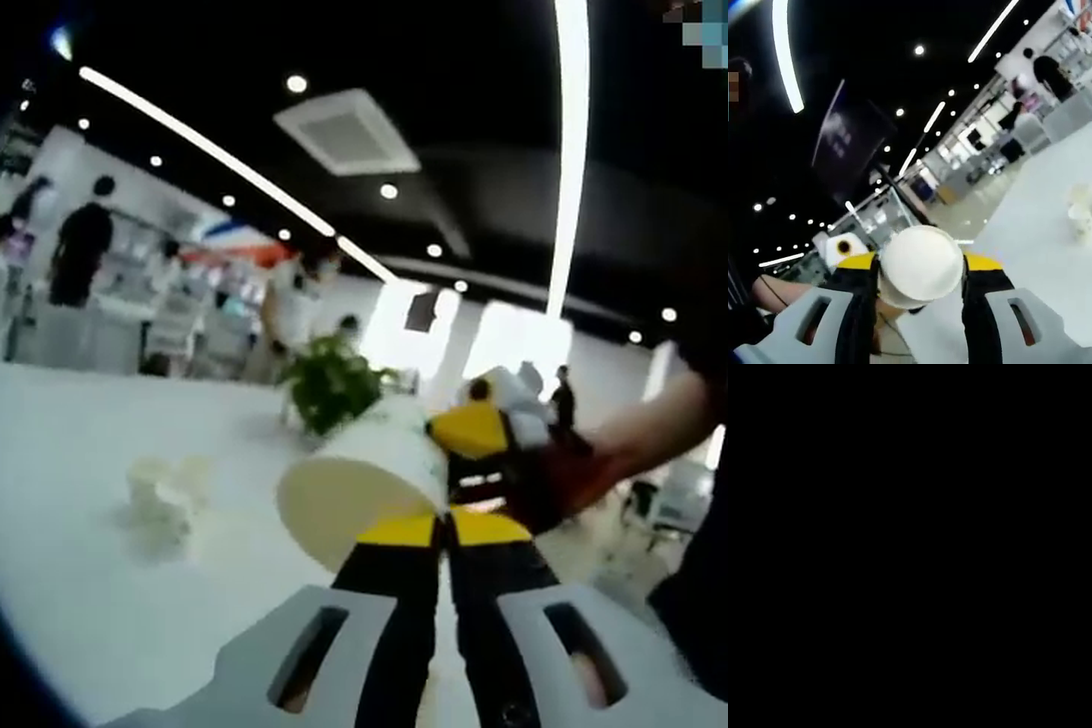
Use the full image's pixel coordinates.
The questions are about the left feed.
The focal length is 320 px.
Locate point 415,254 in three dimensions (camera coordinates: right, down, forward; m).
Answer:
(0.816, -1.886, 5.271)

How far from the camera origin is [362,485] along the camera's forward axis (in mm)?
112

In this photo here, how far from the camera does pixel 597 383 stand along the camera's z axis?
14.200 ft

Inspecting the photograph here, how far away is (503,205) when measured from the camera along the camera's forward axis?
2.87 m

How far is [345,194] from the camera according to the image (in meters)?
4.00

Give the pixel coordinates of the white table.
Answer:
[54, 532]

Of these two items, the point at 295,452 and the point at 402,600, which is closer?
the point at 402,600

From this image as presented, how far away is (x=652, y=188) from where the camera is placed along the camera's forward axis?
57.58 inches

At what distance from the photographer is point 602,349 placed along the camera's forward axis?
439.4cm

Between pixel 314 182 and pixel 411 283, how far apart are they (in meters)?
3.00

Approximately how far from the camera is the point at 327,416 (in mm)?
856

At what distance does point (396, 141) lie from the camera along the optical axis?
6.240 feet

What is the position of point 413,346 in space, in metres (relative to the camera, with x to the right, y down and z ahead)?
(0.916, -0.325, 5.962)

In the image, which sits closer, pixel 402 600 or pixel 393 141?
pixel 402 600

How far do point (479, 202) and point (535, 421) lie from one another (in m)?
3.49

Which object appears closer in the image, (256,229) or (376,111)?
(376,111)

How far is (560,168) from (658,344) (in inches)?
156.22

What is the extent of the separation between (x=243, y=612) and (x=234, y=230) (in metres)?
5.87
